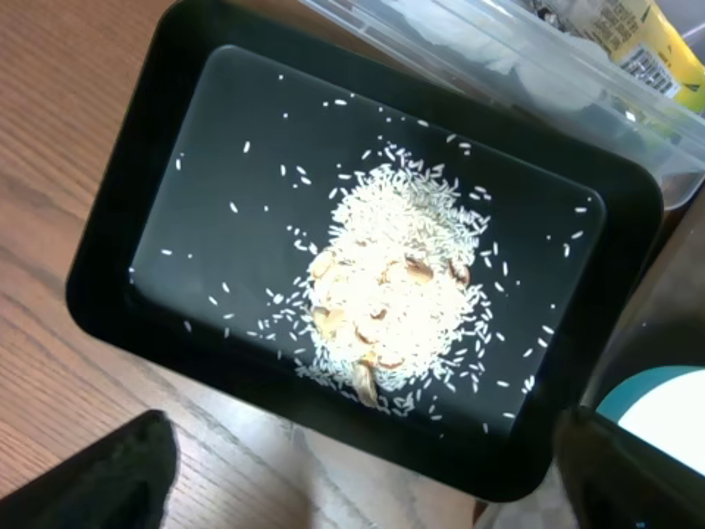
Q1. Is it an upward or downward move in the gripper's image to point at the black tray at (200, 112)? Reply in plain English.
A1. Head up to aim at the black tray.

Q2. How far is it, along the gripper's heading, from the fingertips to the black tray? Reply in plain English.
A2. The black tray: 8.7 inches.

Q3. gripper to the black tray: go left or go right? Reply in plain English.
A3. Looks like left.

